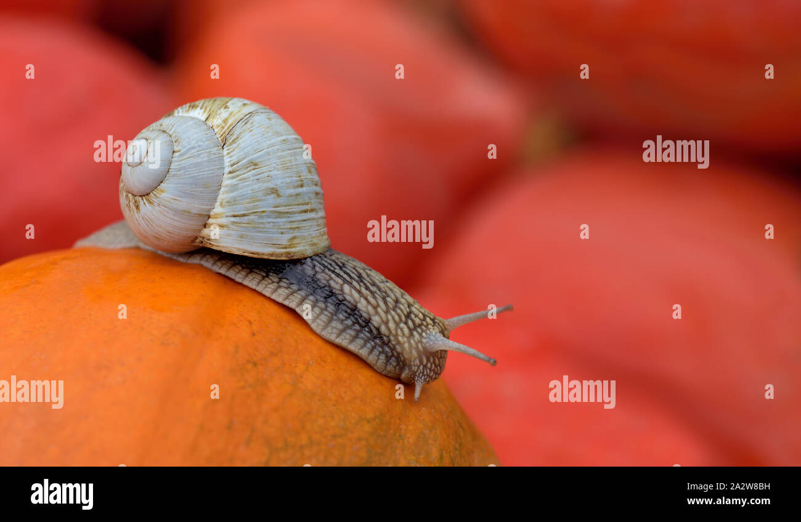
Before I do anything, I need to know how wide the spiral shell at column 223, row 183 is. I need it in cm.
3.9 centimeters

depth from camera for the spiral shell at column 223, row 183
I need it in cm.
18.9 centimeters

